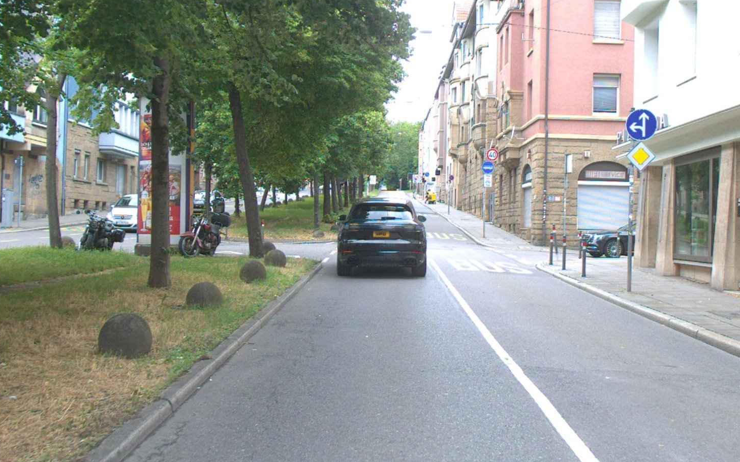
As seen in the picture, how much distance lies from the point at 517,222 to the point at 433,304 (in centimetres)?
2927

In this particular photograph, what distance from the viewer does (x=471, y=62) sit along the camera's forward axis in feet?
221

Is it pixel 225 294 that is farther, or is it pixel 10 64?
pixel 10 64

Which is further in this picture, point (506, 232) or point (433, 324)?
point (506, 232)

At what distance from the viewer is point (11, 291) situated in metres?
11.4

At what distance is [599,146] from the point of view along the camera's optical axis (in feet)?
119

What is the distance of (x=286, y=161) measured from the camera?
22.8m

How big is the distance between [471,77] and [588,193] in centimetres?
3214

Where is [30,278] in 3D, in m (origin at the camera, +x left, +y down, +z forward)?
(5.65, 0.76, 13.98)

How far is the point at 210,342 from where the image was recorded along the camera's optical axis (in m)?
8.65

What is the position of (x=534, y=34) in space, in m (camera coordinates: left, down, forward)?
(-7.73, -8.80, 37.93)

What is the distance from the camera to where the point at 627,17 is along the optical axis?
67.5 feet

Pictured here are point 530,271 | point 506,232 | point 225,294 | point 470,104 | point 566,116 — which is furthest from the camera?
point 470,104

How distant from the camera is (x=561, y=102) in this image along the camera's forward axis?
3628cm

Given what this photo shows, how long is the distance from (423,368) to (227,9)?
718cm

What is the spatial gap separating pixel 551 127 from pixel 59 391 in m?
32.4

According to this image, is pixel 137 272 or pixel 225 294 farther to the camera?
pixel 137 272

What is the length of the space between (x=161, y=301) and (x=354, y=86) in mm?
9843

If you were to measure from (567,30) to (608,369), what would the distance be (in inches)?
1207

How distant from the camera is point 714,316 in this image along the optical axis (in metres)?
11.9

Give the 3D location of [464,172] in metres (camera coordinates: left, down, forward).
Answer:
(-8.31, -4.90, 71.71)

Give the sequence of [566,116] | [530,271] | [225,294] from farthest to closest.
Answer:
[566,116] → [530,271] → [225,294]

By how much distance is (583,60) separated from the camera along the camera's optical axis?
36.3 m
